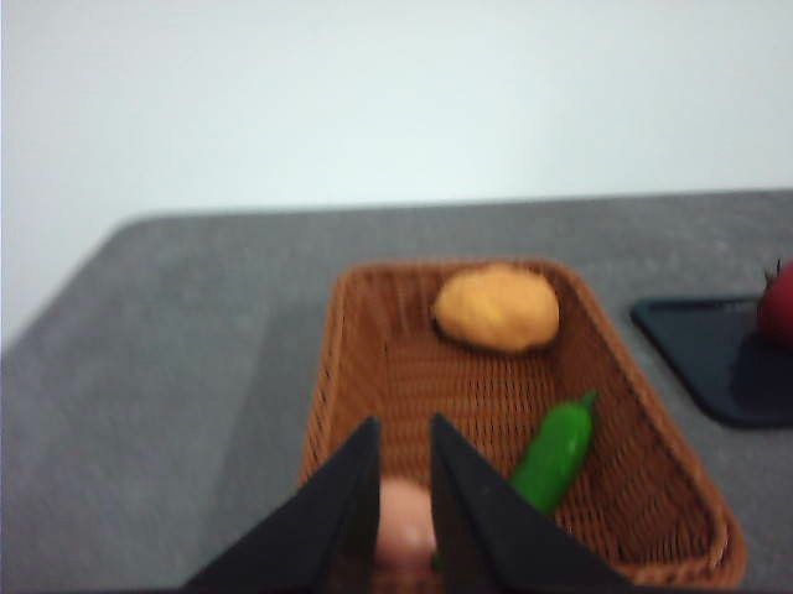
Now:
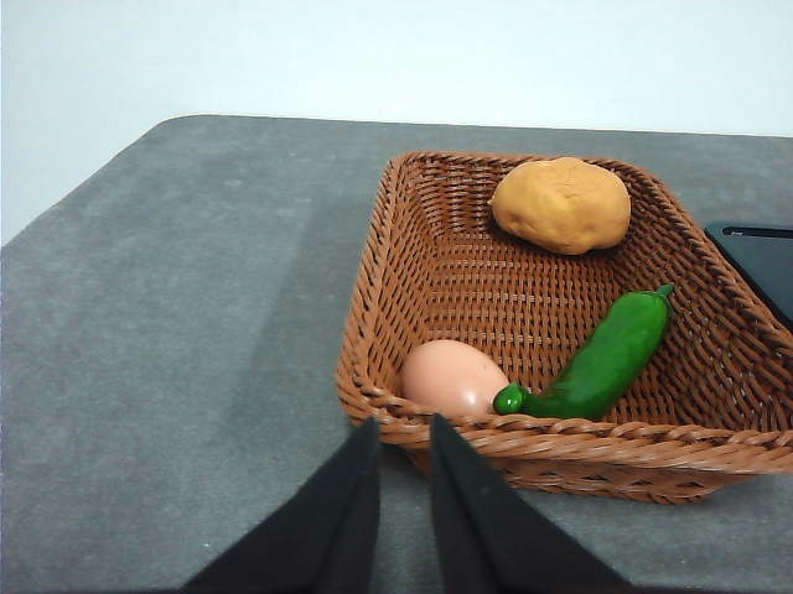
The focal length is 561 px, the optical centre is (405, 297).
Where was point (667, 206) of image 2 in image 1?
[589, 311]
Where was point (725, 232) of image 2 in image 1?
[650, 309]
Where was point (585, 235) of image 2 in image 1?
[520, 337]
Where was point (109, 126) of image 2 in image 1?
[66, 231]
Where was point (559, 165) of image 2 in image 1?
[490, 278]
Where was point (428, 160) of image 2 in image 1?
[373, 274]
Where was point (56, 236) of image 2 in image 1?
[20, 372]
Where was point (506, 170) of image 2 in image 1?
[445, 278]
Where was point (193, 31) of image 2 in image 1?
[144, 139]
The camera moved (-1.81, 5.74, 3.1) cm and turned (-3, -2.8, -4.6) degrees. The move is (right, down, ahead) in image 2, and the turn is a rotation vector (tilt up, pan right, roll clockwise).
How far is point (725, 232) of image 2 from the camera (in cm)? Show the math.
Match in image 1: (650, 309)
Lens distortion: small
Without the rotation = (650, 309) rotated by (3, 2.8, 4.6) degrees = (683, 301)
Disparity in y = 301 - 232 = 69 px
Pixels from centre = 301 - 297 = 4 px
Depth = (focal length * move down - pixels from centre * move ahead) / disparity = (561 * 5.74 - 4 * 3.1) / 69 = (3220.14 - 12.4) / 69 = 3207.74 / 69 = 46.5 cm
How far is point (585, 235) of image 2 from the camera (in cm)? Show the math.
Match in image 1: (520, 337)
Lens distortion: small
Without the rotation = (520, 337) rotated by (3, 2.8, 4.6) degrees = (546, 318)
Disparity in y = 318 - 235 = 83 px
Pixels from centre = 318 - 297 = 21 px
Depth = (focal length * move down - pixels from centre * move ahead) / disparity = (561 * 5.74 - 21 * 3.1) / 83 = (3220.14 - 65.1) / 83 = 3155.04 / 83 = 38.0 cm
